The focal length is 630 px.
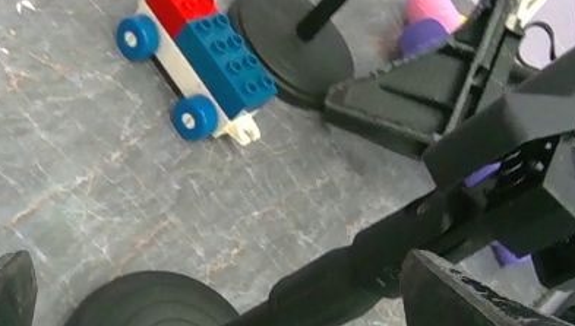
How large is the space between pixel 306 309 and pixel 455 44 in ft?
0.817

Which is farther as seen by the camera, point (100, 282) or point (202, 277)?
point (202, 277)

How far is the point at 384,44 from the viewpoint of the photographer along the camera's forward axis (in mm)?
608

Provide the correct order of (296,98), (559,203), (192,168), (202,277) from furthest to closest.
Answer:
(296,98) > (192,168) > (202,277) > (559,203)

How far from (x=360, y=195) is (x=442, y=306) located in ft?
1.142

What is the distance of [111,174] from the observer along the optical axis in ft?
1.134

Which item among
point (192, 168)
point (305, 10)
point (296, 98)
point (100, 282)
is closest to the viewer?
point (100, 282)

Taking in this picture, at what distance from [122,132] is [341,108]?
139 millimetres

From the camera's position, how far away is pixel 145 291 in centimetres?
30.4

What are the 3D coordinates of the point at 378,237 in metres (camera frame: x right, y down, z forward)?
(0.026, 0.022, 0.189)

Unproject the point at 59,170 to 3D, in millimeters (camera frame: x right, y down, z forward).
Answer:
(-122, 4, 326)

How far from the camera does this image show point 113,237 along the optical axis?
326 mm

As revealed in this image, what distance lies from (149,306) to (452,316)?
0.210 metres

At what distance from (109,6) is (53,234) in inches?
6.89

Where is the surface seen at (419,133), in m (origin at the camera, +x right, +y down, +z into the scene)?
(0.081, -0.018, 0.407)

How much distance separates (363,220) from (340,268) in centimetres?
26.1

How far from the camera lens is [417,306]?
0.459 ft

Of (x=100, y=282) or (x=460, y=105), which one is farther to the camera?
(x=460, y=105)

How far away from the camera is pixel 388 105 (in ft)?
1.344

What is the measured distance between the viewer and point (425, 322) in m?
0.135

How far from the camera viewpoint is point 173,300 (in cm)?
31.0

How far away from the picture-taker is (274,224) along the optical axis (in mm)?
403

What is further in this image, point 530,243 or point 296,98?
point 296,98
